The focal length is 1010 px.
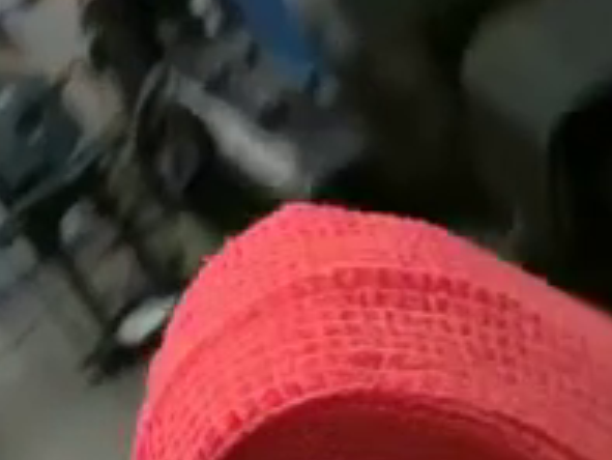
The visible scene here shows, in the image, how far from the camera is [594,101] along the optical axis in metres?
0.196

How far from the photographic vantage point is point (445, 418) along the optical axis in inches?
3.43

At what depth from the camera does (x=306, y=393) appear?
86 millimetres

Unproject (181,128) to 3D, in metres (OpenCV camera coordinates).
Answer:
(-0.062, -0.049, 0.499)

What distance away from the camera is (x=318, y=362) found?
8.9 centimetres

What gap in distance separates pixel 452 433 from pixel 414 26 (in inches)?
7.05

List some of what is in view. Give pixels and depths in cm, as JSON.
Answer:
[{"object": "red bandage roll", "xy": [380, 436], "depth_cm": 8.7}]

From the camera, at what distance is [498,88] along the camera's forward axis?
210mm

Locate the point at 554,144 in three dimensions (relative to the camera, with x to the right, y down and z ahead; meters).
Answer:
(0.043, -0.015, 0.198)

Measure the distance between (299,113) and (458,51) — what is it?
182 millimetres

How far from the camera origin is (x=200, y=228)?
21.99 inches

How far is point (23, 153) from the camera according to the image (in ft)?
15.107

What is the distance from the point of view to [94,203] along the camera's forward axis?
15.929 feet

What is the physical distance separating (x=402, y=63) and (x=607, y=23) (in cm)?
6.3
